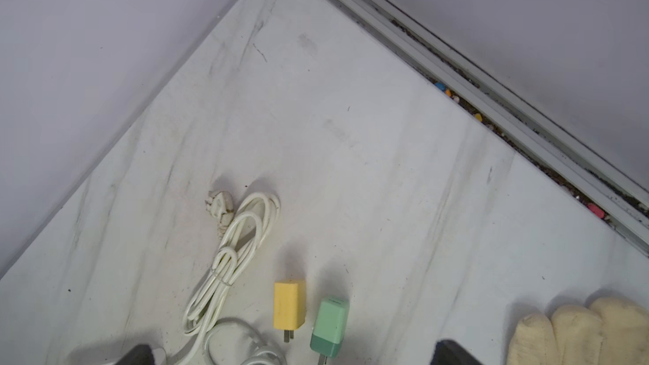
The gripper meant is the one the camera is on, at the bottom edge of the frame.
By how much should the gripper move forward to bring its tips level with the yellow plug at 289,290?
~7 in
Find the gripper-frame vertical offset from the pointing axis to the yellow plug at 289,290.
down 5 in
